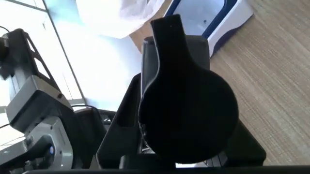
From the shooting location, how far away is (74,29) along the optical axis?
6.563ft

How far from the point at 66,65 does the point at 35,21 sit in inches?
41.29

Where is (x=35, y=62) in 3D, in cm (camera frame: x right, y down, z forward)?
(-31.9, -6.3, 42.0)

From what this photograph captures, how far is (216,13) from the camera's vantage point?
0.21m

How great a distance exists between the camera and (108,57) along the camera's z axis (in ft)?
5.29

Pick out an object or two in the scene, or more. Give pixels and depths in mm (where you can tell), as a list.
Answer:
- black cap (186, 113)
- scanner (216, 19): 222 mm

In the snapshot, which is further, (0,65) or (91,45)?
(91,45)

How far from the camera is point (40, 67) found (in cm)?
42.3

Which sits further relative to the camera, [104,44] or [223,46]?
[104,44]

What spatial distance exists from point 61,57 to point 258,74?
8.232ft

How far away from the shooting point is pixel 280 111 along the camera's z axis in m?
0.20

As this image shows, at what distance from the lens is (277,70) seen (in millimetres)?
200

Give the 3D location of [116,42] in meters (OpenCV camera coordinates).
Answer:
(-0.372, -0.425, 1.533)

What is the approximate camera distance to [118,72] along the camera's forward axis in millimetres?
1528

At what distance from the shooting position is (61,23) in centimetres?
220.9

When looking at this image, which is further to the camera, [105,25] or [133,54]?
[133,54]

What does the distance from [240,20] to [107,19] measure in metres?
0.26

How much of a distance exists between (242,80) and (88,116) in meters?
0.40
